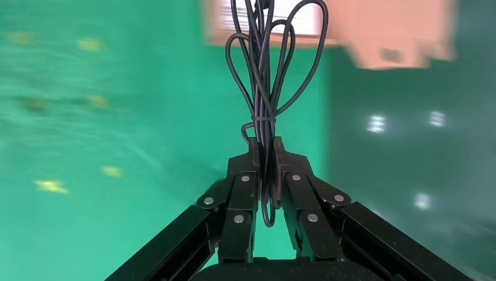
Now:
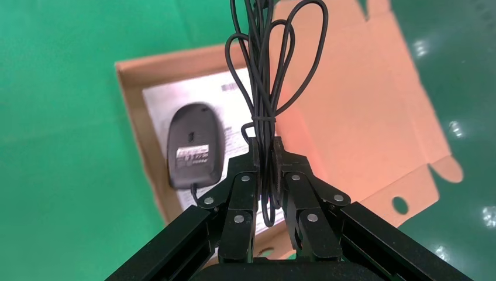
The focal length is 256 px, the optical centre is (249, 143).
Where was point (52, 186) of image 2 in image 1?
out of view
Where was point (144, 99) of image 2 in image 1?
out of view
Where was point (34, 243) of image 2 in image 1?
out of view
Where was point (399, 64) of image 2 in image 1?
out of view
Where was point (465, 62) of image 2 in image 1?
out of view
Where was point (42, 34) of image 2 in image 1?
out of view
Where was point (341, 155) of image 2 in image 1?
out of view
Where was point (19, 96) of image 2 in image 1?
out of view
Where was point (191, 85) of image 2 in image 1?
out of view
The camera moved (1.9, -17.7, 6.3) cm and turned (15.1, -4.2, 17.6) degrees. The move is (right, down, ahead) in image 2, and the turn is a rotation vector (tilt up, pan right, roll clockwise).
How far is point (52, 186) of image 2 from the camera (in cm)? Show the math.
Same point in image 1: out of view, so can't triangulate
Depth by eye ≈ 24.6 cm
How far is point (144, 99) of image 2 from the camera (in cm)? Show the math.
Same point in image 1: out of view, so can't triangulate
Depth by eye ≈ 29.7 cm
